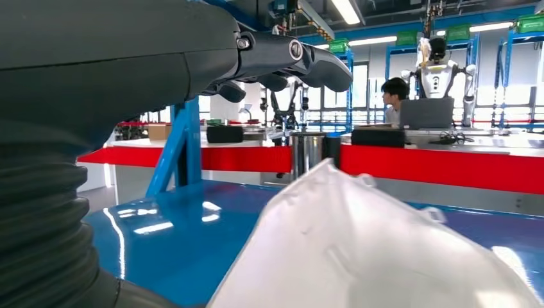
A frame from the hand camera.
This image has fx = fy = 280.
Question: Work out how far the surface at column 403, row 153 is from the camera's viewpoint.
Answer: I'd say 16.8 in.

